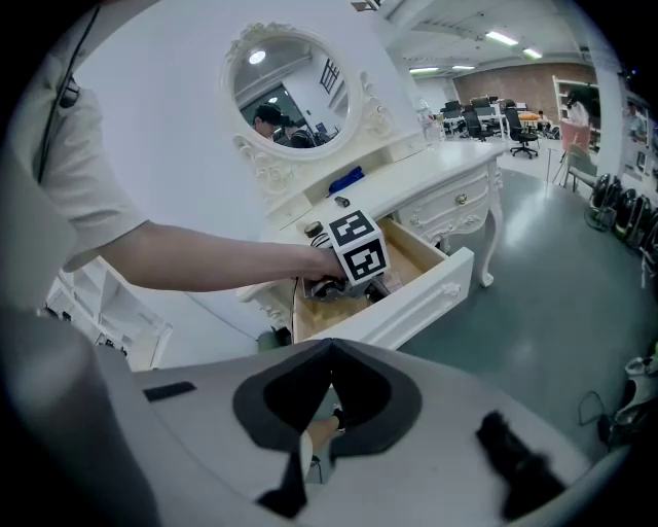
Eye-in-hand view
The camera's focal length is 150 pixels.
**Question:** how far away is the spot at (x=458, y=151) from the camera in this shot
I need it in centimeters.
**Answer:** 36.8

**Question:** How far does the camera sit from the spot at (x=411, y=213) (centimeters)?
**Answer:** 38.1

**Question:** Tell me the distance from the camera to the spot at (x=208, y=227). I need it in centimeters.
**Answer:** 63.1

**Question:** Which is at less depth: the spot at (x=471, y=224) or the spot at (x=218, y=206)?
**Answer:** spot at (x=471, y=224)

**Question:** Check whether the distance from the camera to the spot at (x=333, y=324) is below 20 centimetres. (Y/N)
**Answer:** N

